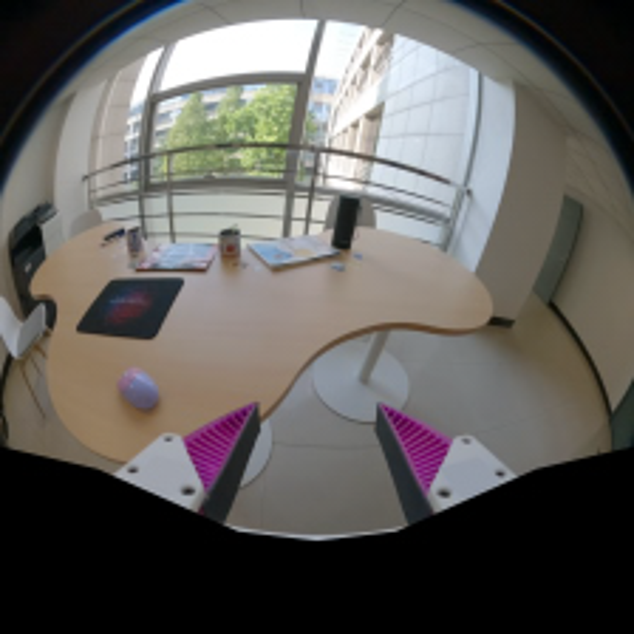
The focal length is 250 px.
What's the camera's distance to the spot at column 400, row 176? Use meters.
1.796 m
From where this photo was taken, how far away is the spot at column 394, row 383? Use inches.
54.1 in
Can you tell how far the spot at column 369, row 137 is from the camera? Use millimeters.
1811 mm
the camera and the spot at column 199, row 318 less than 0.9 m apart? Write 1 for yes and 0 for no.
1
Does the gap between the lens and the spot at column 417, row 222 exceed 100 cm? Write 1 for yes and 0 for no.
1
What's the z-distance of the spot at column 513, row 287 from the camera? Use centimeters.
180.3 cm
